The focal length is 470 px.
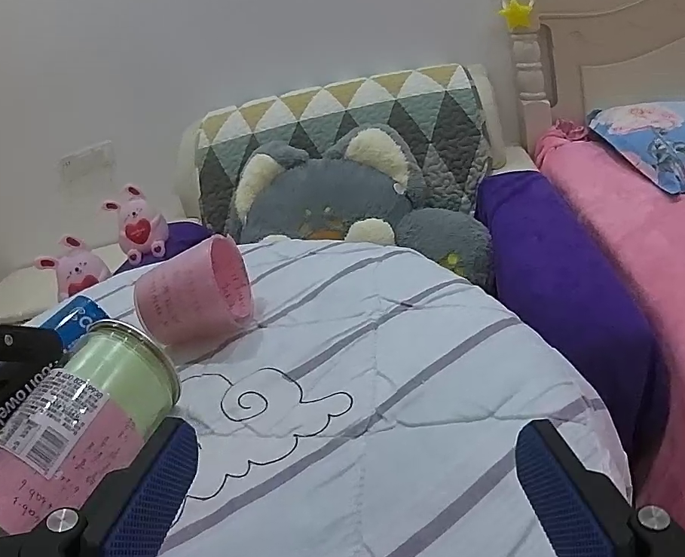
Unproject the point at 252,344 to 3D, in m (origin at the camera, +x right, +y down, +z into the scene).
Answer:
(-0.058, 0.043, 0.296)

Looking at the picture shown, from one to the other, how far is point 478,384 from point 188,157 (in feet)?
3.361

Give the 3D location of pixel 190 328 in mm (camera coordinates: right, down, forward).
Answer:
(-102, 32, 299)

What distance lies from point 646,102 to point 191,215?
118.1 cm

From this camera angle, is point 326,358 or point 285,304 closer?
point 326,358

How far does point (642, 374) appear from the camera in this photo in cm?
42.2

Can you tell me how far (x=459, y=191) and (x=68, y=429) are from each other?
86.8 cm

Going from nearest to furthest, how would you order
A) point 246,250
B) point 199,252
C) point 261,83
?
point 199,252, point 246,250, point 261,83

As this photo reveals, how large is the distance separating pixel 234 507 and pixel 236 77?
1143 millimetres

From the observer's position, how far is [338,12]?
996 millimetres

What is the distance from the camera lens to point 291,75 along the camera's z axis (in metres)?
1.095

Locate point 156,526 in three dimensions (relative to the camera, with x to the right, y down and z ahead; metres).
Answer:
(-0.042, 0.054, 0.086)

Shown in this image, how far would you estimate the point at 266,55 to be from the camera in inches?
42.33

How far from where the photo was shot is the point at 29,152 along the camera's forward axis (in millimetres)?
1295

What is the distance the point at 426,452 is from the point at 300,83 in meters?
1.086

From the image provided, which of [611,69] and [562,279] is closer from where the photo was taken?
[562,279]

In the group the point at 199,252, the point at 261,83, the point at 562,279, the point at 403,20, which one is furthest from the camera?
the point at 261,83

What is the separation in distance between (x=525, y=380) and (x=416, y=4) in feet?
3.375

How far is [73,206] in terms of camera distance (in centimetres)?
138.8

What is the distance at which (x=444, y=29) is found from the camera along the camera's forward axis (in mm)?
984

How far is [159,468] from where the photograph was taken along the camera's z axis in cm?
9.3

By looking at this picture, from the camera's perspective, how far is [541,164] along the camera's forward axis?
965mm

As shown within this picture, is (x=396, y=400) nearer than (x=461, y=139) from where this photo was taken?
Yes
